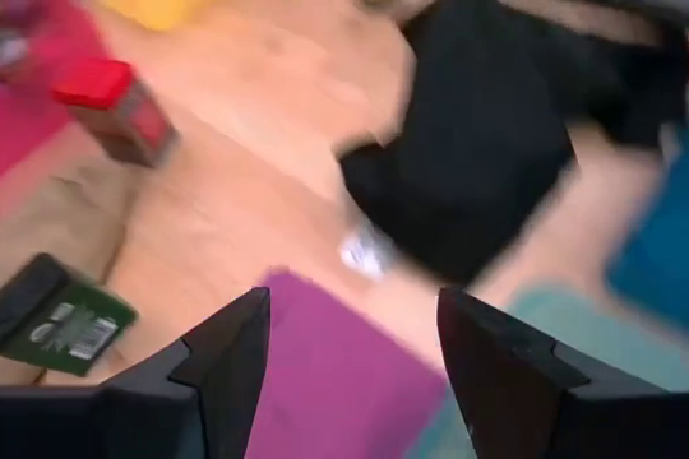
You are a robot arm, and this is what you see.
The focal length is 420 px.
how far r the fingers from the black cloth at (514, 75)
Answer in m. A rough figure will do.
0.29m
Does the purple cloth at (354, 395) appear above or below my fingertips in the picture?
below
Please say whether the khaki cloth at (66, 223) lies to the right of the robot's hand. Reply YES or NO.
NO
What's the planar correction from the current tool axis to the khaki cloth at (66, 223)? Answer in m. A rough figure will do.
0.20m left; 0.05m down
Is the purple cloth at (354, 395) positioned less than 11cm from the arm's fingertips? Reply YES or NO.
NO
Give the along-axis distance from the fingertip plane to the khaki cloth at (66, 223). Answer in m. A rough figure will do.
0.20m
